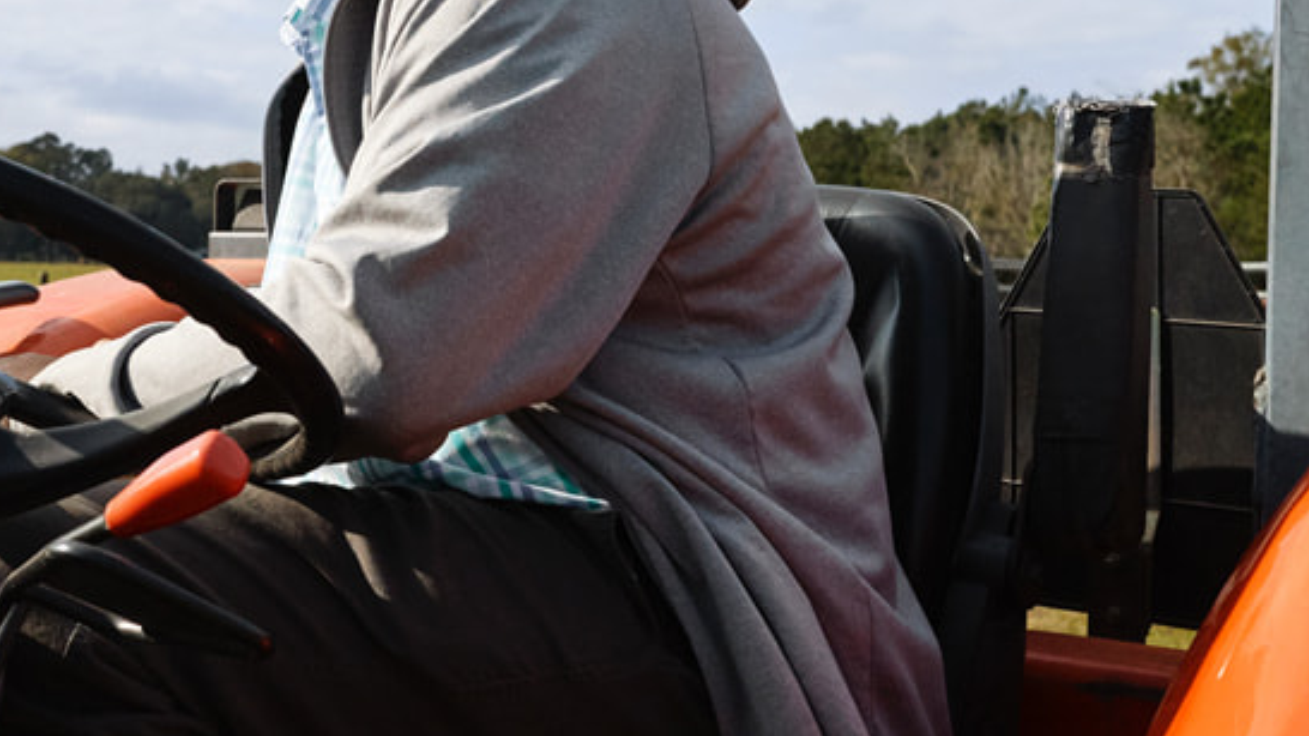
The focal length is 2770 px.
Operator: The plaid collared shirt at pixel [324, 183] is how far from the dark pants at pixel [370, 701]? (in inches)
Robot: About 18.6in.
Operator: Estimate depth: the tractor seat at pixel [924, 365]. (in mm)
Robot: The camera is 2217mm from the tractor seat at pixel [924, 365].
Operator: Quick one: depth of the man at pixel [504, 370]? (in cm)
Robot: It's about 175.8cm away.
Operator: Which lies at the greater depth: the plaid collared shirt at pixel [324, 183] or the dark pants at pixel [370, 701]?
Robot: It's the plaid collared shirt.
